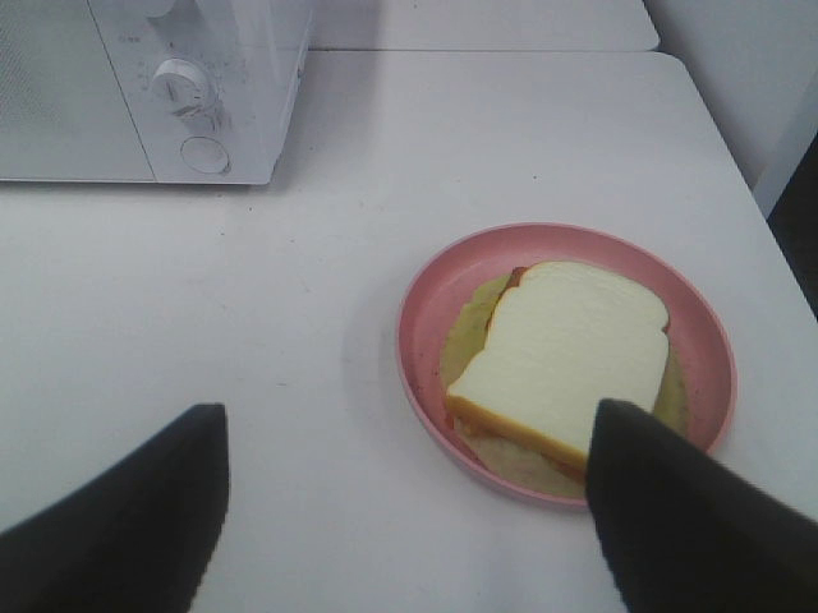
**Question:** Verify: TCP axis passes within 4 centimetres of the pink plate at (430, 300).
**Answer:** no

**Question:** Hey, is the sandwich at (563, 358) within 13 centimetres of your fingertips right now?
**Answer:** no

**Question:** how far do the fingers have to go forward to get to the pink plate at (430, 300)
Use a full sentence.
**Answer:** The remaining forward travel before the fingers are even with the pink plate at (430, 300) is 30.5 centimetres.

